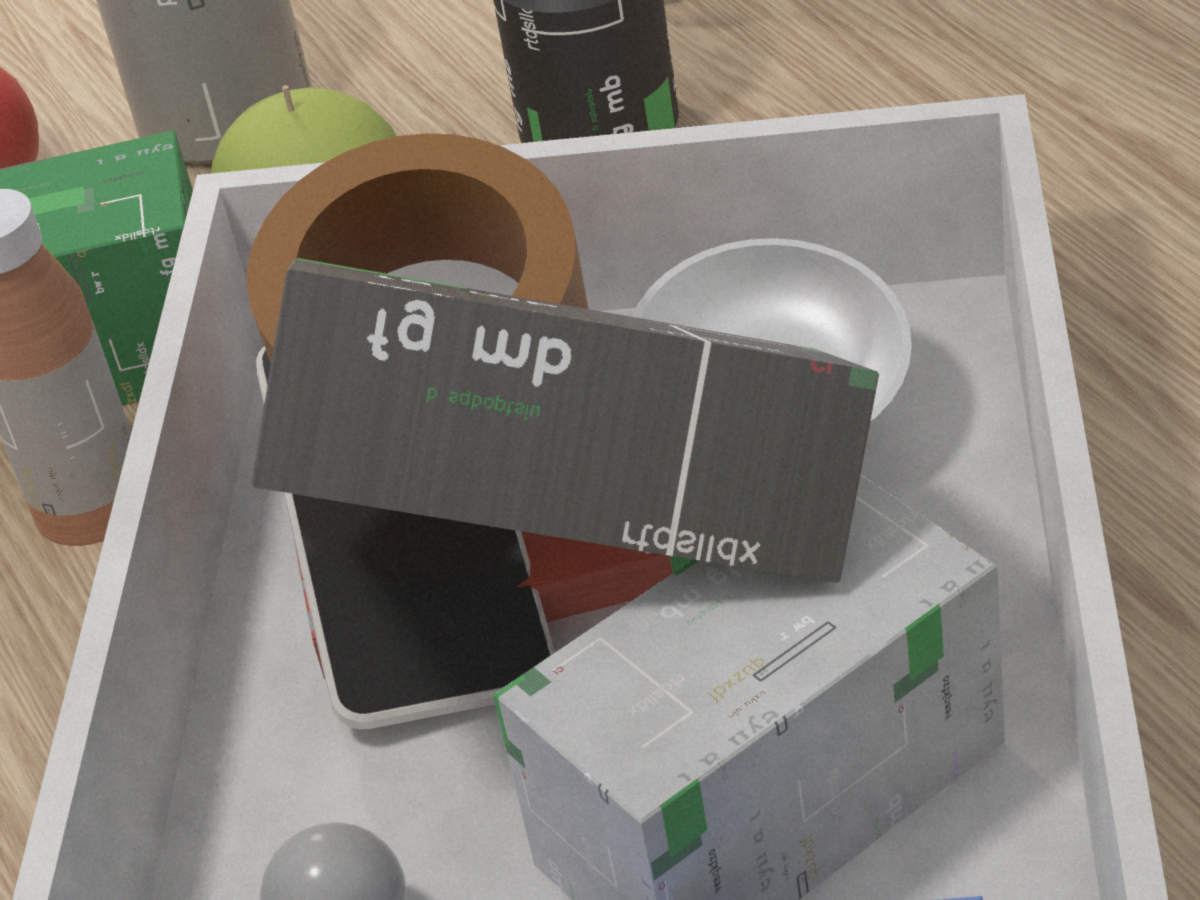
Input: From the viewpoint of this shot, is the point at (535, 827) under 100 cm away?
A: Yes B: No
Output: A: Yes
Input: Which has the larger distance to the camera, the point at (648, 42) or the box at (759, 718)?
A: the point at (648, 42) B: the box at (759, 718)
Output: A: the point at (648, 42)
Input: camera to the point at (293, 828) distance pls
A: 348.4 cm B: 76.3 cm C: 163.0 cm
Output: B: 76.3 cm
